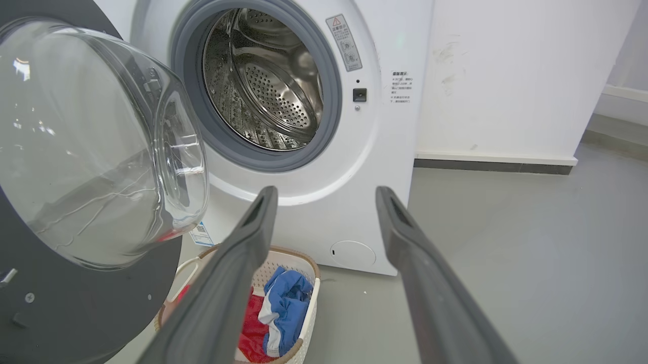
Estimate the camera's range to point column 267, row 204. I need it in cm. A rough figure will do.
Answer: It's 10 centimeters away.
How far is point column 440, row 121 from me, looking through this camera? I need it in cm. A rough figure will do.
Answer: Its depth is about 95 centimeters.
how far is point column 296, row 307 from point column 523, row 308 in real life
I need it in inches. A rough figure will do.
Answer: My estimate is 21 inches.
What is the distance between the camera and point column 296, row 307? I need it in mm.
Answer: Approximately 477 millimeters.
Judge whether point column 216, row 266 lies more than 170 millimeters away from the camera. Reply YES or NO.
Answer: NO
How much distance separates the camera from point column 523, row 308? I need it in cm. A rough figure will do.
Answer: It's 56 centimeters away.
